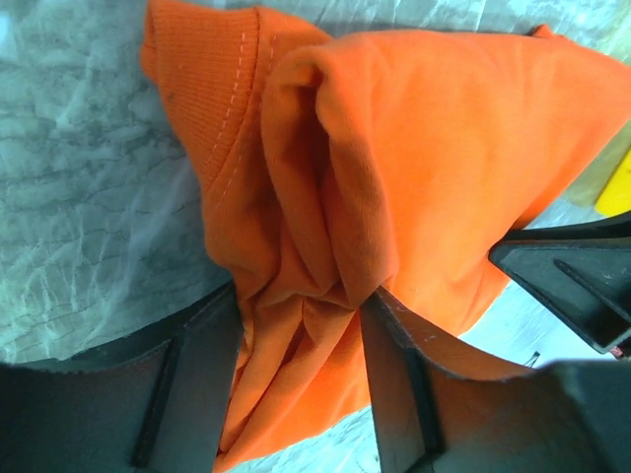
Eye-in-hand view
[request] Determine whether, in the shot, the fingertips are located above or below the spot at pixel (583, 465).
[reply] above
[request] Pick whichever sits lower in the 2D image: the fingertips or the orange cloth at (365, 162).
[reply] the fingertips
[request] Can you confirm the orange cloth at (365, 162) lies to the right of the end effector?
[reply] yep
